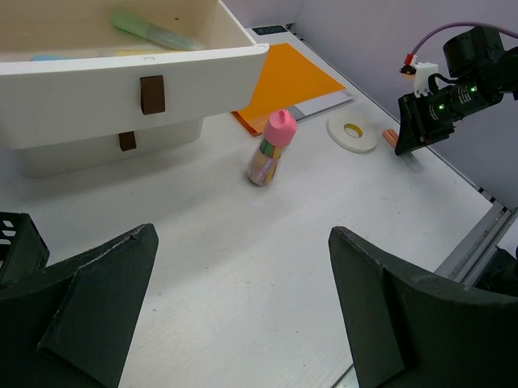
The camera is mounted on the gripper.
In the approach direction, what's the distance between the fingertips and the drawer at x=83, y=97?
About 15cm, forward only.
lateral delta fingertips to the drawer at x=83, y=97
Best guess: 14cm to the left.
